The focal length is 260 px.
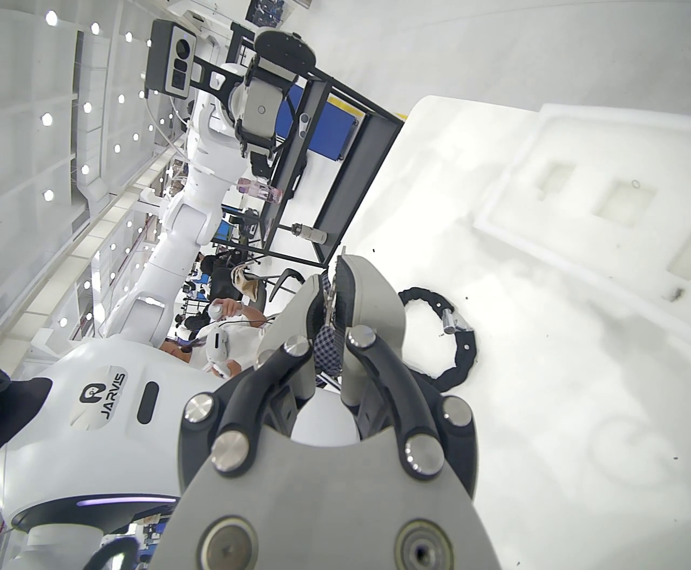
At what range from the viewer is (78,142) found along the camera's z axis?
3.907 m

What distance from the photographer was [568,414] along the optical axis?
29.5 cm

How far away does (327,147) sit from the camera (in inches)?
96.65

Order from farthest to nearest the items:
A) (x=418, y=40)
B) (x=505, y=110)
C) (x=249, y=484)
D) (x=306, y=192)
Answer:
(x=306, y=192)
(x=418, y=40)
(x=505, y=110)
(x=249, y=484)

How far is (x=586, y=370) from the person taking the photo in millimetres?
289

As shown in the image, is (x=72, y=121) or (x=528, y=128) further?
(x=72, y=121)

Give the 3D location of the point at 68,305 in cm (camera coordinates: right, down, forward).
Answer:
(-460.1, 57.3, 420.2)

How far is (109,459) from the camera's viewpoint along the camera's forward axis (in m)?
0.320

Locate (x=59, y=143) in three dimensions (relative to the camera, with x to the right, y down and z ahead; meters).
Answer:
(-4.143, -1.946, 3.540)

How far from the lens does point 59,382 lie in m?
0.354

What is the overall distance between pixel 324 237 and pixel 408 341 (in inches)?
41.92

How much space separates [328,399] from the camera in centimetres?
63.4

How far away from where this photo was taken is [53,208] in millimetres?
3860

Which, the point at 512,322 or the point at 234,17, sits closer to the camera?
the point at 512,322

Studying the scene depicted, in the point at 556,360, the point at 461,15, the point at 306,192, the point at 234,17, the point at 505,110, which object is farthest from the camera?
the point at 234,17

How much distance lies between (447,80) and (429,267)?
5.071 feet

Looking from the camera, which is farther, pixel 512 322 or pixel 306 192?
pixel 306 192

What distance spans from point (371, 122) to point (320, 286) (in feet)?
5.023

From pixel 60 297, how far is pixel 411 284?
18.635 ft

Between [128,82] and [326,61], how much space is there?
3942 millimetres

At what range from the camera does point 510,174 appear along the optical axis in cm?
39.0

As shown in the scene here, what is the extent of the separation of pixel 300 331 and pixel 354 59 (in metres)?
3.630

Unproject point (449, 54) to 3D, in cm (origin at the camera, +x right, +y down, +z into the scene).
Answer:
(71.2, -134.1, 148.1)
